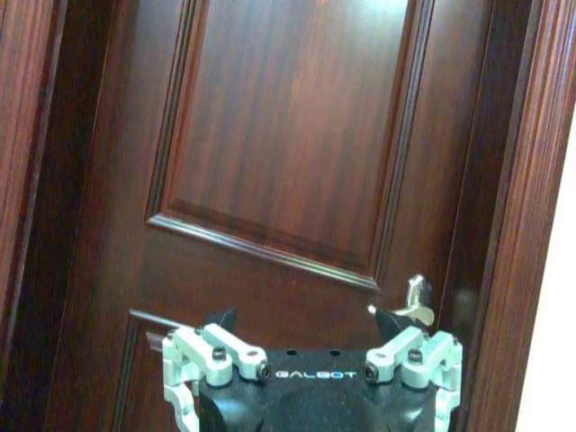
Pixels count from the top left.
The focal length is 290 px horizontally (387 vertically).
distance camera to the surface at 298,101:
0.517 m.
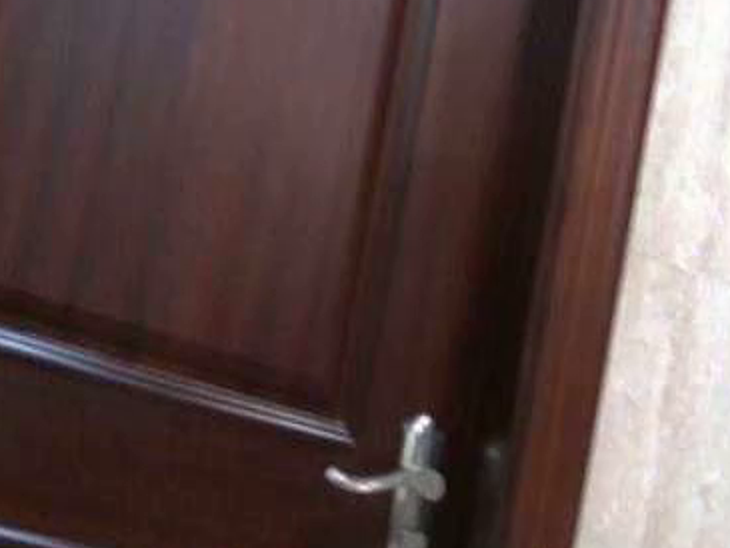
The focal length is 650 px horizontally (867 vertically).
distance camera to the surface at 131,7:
0.610 m.
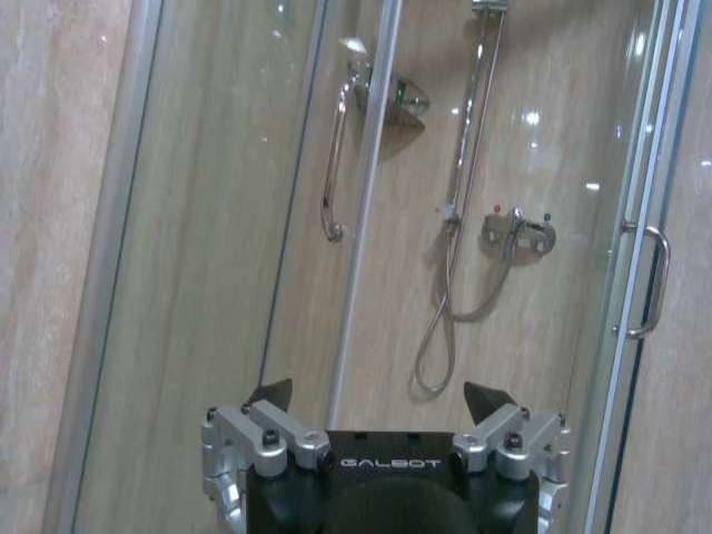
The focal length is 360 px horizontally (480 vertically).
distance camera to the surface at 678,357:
0.850 m.
